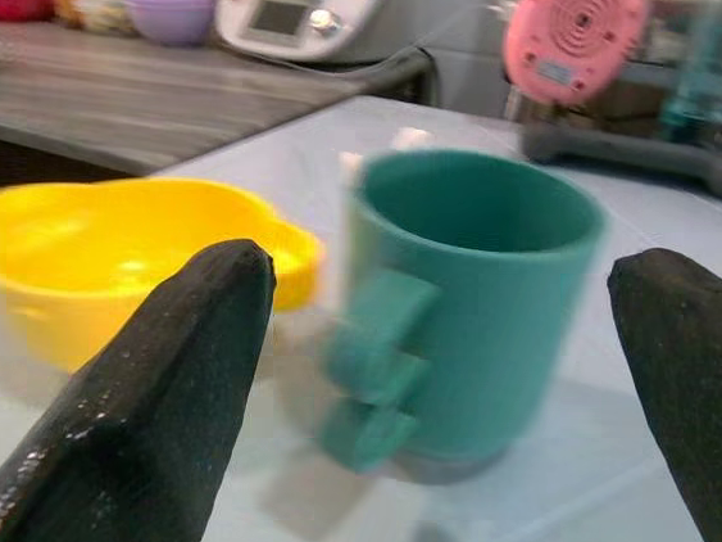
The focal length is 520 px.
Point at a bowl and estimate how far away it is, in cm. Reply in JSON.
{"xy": [172, 16], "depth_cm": 83.8}
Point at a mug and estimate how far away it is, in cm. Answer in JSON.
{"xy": [403, 365], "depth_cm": 14.6}
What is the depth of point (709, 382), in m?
0.07
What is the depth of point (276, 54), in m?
0.78
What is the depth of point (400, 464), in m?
0.18
